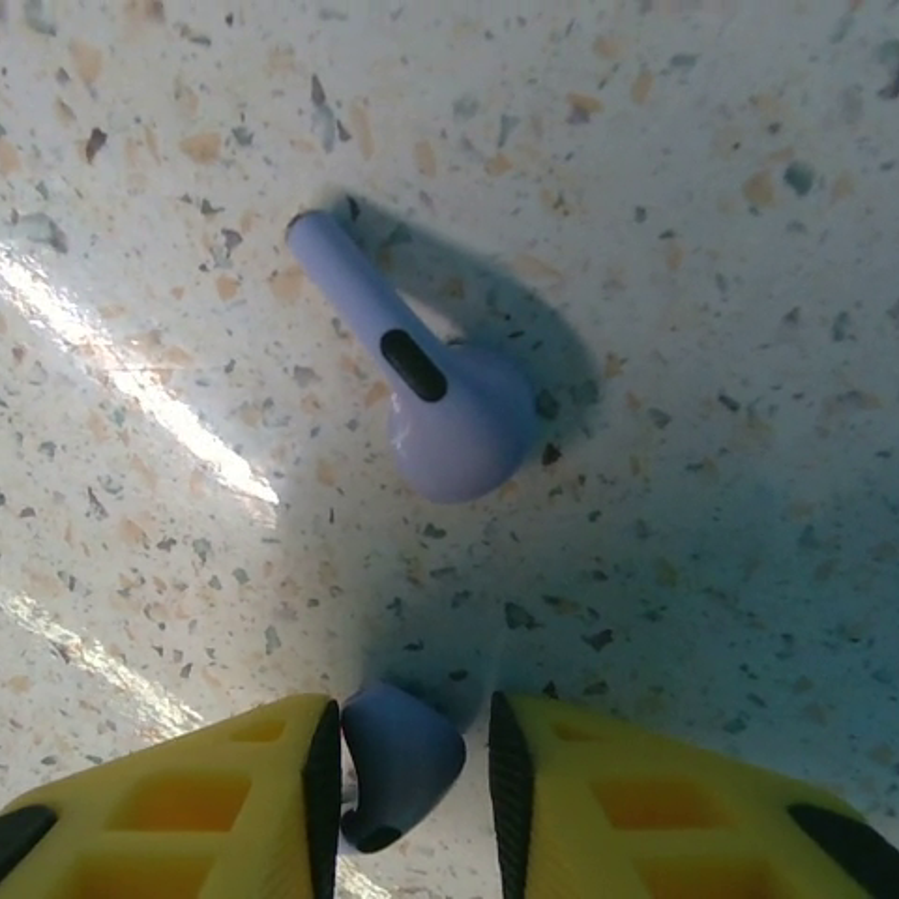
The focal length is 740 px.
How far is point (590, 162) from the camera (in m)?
0.07
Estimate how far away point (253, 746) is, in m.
0.07
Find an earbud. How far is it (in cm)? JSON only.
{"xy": [407, 750], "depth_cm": 9.0}
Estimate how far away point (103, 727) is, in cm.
10.8
